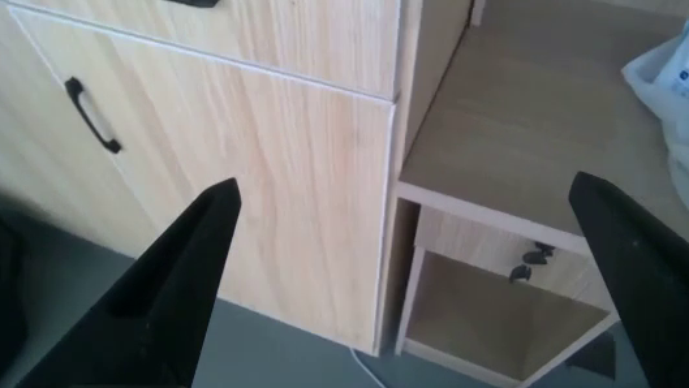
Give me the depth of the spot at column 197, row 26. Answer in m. 0.394
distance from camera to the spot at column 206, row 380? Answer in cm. 97.5
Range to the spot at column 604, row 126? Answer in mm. 500
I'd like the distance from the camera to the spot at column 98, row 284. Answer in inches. 44.4
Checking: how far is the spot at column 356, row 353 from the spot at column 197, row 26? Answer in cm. 82.3
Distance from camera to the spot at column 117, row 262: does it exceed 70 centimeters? yes
